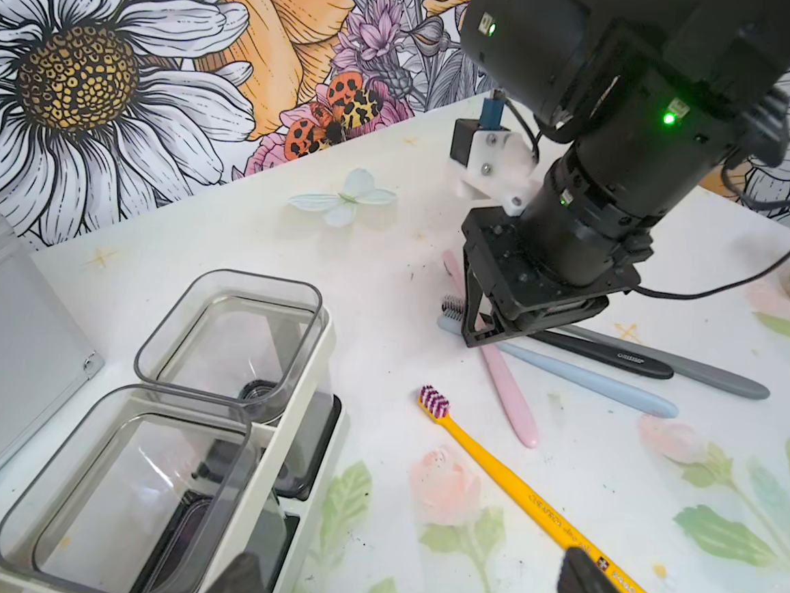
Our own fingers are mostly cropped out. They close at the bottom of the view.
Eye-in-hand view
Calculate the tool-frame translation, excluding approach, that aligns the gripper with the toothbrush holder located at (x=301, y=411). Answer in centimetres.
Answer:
Left by 5.6 cm, down by 5.4 cm.
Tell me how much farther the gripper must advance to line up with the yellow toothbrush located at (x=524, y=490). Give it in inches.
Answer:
5.8 in.
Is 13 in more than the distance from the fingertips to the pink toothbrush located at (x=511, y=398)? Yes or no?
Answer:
Yes.
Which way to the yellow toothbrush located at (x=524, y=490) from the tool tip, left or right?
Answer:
Right.
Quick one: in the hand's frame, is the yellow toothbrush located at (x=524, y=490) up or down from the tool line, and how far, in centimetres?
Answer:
Down by 13.0 cm.
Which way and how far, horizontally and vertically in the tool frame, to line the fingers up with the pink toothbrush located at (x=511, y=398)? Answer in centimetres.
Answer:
Right by 7.2 cm, down by 11.3 cm.
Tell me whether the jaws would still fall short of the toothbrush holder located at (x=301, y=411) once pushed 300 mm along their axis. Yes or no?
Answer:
No.
